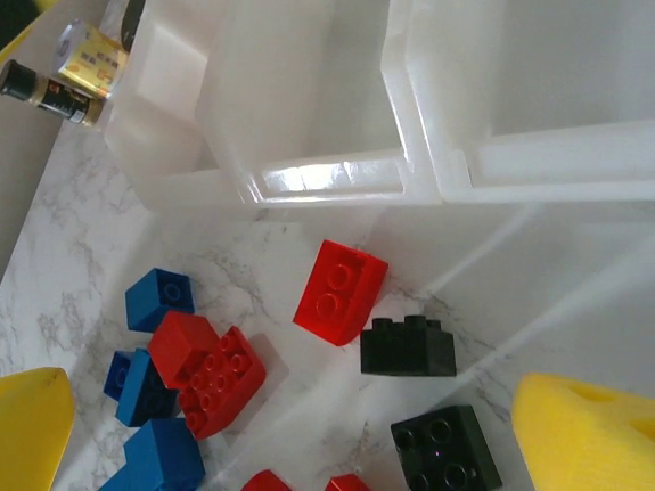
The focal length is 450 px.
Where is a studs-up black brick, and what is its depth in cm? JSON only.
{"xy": [443, 453], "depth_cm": 17.6}
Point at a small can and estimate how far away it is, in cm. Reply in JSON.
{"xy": [89, 58], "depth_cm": 51.4}
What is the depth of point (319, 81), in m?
0.309
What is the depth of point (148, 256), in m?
0.390
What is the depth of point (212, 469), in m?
0.275
